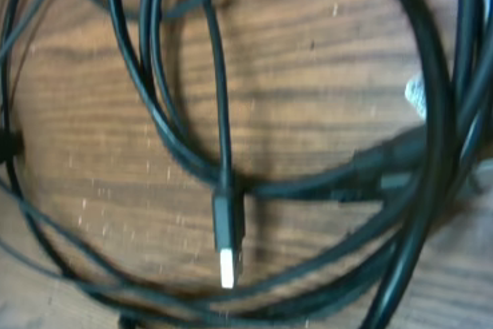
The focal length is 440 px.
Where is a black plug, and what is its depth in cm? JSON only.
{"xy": [229, 203], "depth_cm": 14.1}
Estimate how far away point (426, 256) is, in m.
0.118
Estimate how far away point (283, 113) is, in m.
0.139
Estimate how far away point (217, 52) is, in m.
0.148
